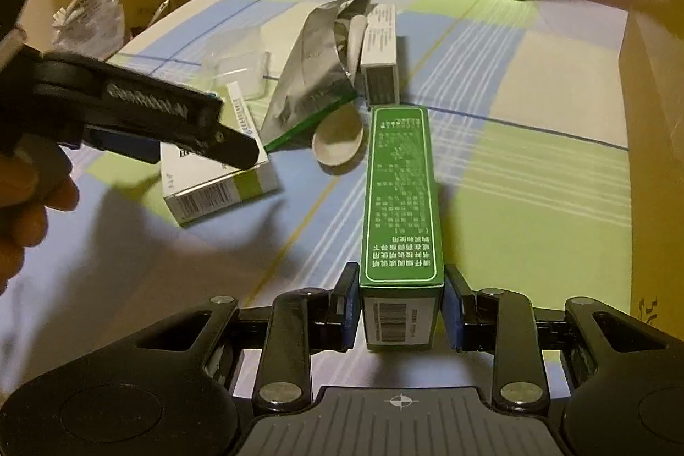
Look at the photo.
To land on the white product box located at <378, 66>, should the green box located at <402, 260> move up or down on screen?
up
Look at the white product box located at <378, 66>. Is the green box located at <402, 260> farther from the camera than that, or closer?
closer
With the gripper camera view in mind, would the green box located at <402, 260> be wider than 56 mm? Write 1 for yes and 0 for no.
0
